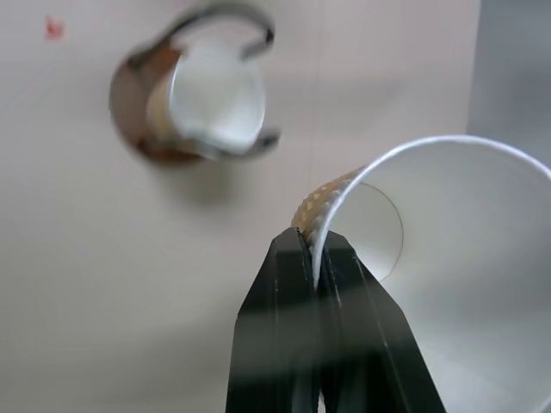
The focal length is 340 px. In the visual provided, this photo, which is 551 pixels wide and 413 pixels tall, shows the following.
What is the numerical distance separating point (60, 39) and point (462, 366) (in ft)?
1.075

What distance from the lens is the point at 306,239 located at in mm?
82

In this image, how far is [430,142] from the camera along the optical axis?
70mm

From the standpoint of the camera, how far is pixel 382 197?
0.459ft

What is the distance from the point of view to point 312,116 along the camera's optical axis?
0.421 meters

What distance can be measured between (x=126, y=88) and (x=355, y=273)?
28.4 cm

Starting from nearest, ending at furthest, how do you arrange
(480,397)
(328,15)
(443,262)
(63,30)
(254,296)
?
(254,296), (480,397), (443,262), (63,30), (328,15)

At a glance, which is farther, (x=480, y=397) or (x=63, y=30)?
(x=63, y=30)

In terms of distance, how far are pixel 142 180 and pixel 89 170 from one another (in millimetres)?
43

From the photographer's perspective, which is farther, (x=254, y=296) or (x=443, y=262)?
(x=443, y=262)

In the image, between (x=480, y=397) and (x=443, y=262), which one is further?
(x=443, y=262)

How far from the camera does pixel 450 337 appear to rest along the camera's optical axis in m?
0.112

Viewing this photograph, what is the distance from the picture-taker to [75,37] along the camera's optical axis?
26.6 centimetres

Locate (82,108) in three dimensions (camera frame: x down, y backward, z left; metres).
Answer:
(-0.082, -0.277, 0.156)

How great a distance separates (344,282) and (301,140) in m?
0.363

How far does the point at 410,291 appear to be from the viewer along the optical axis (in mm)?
133

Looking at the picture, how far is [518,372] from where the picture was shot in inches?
3.53

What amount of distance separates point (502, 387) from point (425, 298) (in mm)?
40

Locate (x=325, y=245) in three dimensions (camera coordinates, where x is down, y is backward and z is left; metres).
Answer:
(0.008, -0.076, -0.012)

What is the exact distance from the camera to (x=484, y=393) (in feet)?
0.297

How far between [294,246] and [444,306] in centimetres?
7.7

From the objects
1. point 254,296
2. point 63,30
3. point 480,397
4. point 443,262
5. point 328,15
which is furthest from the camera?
point 328,15

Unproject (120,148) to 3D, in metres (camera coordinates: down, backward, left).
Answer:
(-0.052, -0.294, 0.131)
